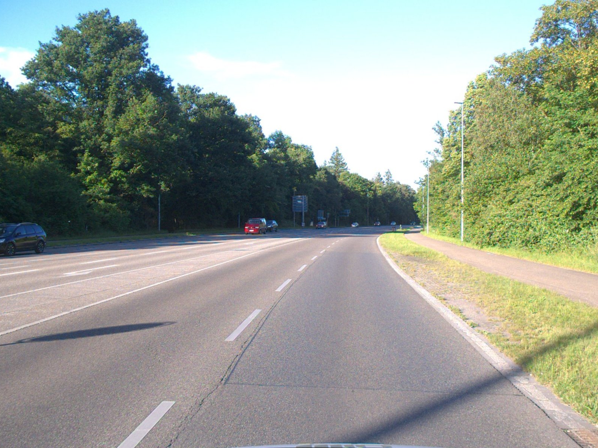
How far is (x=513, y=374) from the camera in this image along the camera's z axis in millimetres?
6591

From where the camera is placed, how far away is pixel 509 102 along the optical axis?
41987 mm

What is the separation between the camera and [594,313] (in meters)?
10.6

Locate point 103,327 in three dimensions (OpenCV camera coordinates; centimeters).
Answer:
(-293, 148, 909)

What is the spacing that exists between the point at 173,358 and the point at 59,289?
7.95 metres

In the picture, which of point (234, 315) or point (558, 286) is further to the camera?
point (558, 286)

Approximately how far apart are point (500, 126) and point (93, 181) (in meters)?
39.6

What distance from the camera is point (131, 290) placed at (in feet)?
45.8

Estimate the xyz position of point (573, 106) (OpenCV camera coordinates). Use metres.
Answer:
(12.86, -5.24, 27.95)

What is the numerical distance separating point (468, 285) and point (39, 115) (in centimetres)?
5493

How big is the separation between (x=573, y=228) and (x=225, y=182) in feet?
184

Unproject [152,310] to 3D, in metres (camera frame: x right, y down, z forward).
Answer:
(-2.65, 1.48, 10.97)

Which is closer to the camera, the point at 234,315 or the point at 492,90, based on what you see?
the point at 234,315

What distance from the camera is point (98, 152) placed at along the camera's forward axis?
208 ft

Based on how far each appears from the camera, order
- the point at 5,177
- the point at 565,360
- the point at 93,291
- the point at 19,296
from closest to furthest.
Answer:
the point at 565,360, the point at 19,296, the point at 93,291, the point at 5,177

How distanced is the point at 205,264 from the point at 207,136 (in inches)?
2233

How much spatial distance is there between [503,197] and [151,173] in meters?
48.7

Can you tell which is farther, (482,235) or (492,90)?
(492,90)

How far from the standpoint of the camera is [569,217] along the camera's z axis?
24.4 metres

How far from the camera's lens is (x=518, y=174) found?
1444 inches

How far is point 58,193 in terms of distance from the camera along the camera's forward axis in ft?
160

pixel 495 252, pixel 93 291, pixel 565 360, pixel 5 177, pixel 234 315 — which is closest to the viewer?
pixel 565 360

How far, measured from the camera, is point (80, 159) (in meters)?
60.5
